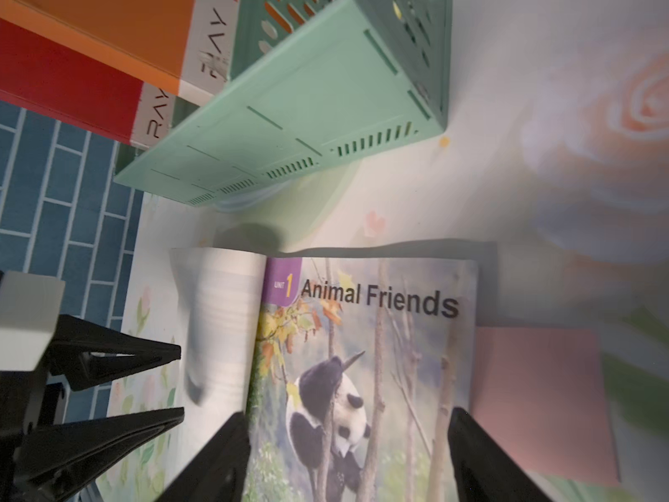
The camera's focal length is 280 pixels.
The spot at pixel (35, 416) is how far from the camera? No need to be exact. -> approximately 0.16 metres
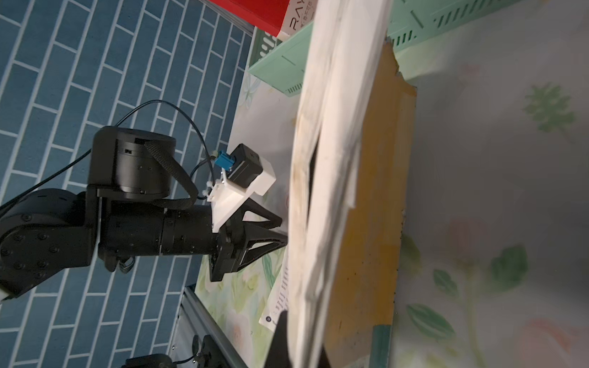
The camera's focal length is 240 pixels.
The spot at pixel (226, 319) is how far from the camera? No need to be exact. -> approximately 0.44 metres
